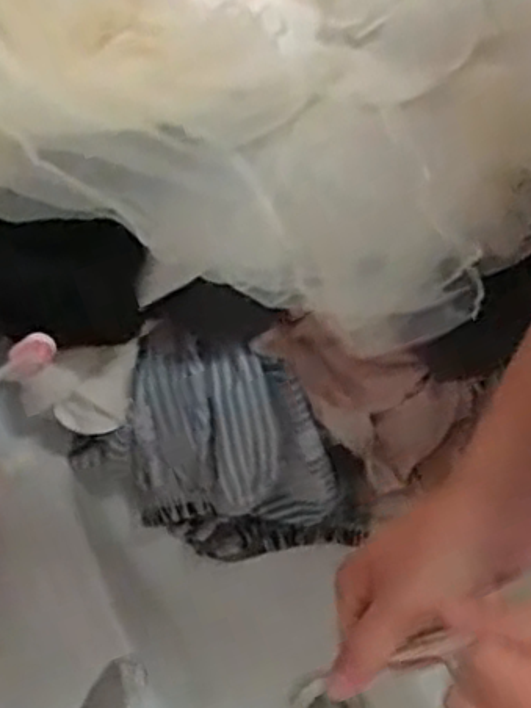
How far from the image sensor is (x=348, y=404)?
640 millimetres

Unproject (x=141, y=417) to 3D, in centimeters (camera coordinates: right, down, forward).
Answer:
(-8.0, 4.2, 65.4)

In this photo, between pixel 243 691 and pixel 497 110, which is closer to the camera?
pixel 497 110

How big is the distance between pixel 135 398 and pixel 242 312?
91mm

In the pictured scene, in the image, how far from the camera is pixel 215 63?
20.06 inches

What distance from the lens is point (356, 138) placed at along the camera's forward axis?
537mm

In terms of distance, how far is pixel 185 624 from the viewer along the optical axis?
2.432 feet

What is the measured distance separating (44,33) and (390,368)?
27.9cm

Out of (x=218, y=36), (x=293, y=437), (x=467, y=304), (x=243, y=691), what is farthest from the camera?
(x=243, y=691)

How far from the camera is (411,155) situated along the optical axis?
525 mm

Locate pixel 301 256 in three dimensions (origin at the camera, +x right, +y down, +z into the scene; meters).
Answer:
(0.020, -0.051, 0.543)

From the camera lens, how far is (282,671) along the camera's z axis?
75.2 centimetres

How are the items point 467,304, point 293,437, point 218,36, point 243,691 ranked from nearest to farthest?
point 218,36
point 467,304
point 293,437
point 243,691

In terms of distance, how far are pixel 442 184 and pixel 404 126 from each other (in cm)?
3.5

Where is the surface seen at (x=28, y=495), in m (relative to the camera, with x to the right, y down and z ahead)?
(-0.163, 0.099, 0.695)

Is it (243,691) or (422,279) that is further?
(243,691)

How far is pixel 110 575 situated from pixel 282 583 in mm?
134

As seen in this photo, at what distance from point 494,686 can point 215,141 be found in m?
0.294

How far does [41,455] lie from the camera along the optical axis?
2.292 ft

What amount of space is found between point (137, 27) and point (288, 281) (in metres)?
0.147

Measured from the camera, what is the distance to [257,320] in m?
0.623

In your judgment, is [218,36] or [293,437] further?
[293,437]

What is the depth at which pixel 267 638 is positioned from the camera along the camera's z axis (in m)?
0.757
